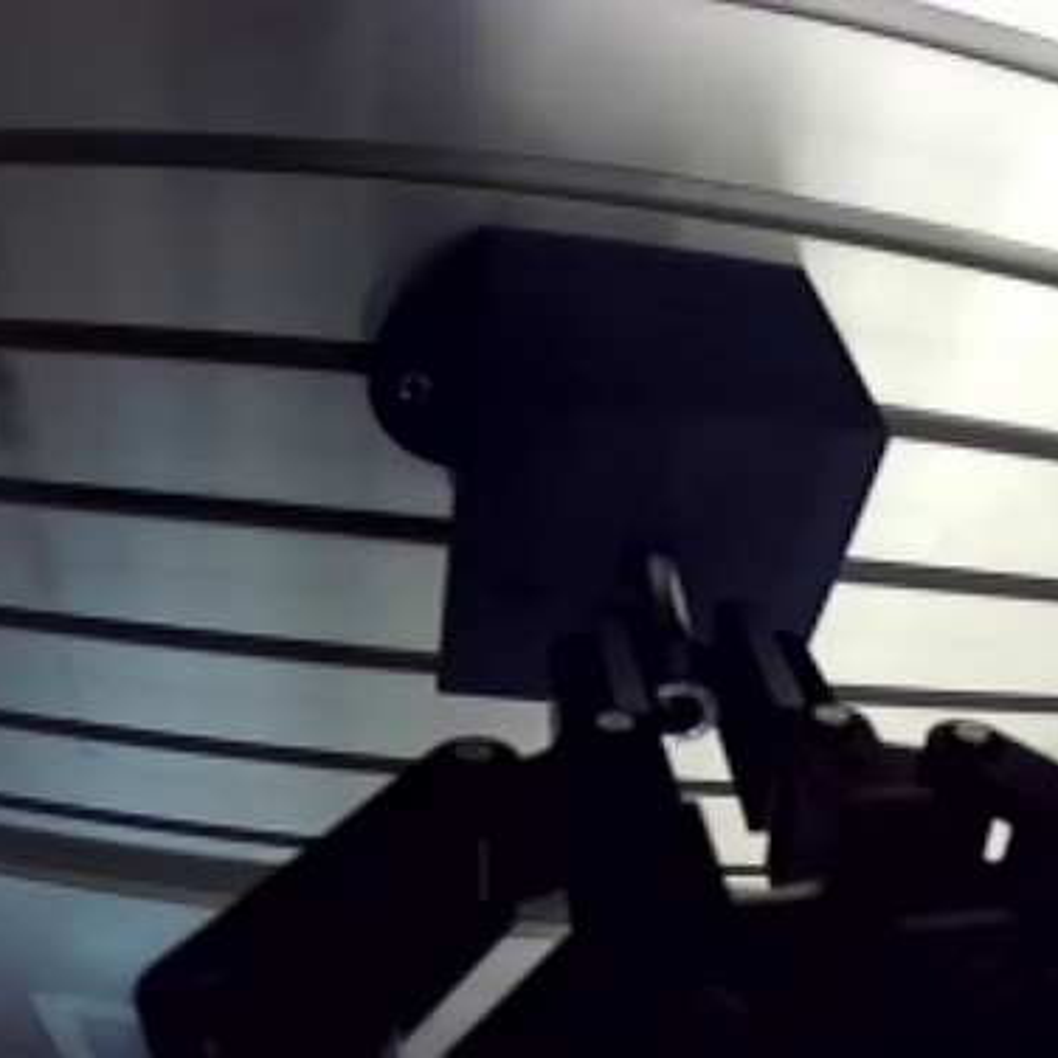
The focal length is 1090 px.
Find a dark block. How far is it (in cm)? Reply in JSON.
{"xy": [665, 420], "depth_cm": 18.0}
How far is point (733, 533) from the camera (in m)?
0.194
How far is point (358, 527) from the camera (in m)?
0.288
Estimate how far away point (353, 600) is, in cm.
30.2
